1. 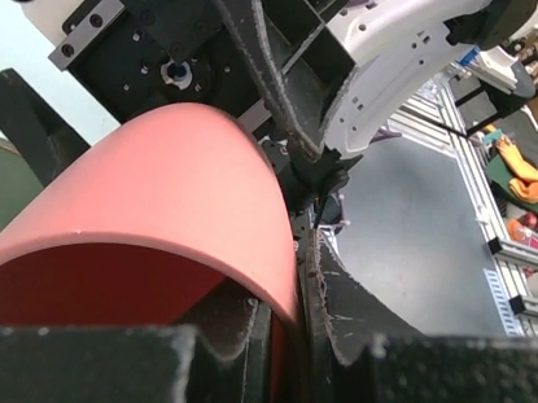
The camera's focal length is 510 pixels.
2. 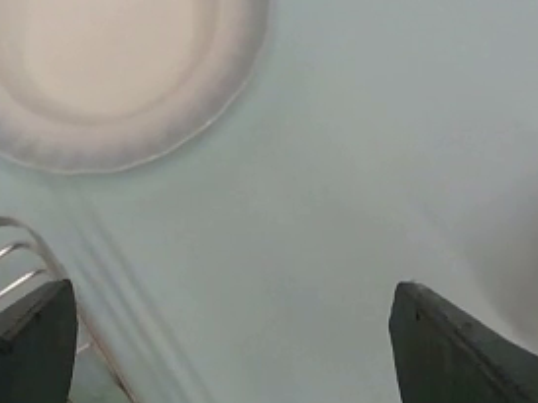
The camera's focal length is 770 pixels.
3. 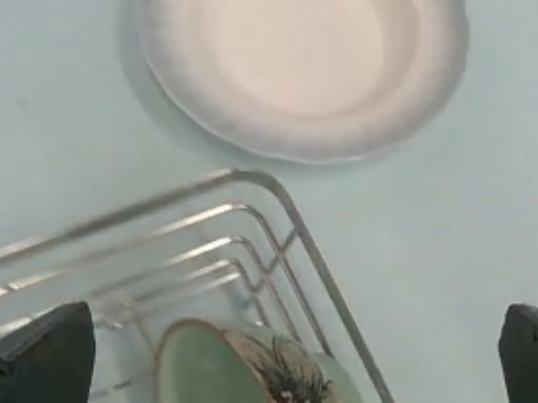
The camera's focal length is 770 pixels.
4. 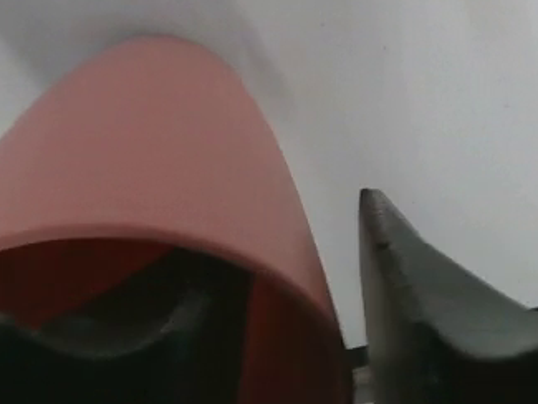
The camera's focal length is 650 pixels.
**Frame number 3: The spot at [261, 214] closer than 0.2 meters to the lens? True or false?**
False.

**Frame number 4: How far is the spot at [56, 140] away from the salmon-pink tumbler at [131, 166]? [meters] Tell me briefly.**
They're about 0.019 meters apart.

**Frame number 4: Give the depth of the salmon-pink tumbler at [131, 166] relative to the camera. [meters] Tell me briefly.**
That's 0.116 meters.

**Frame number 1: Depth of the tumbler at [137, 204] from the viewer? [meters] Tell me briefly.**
It's about 0.103 meters away.

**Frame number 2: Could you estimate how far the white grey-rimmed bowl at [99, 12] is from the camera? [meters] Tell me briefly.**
About 0.487 meters from the camera.

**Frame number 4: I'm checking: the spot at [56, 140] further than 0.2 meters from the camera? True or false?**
False.

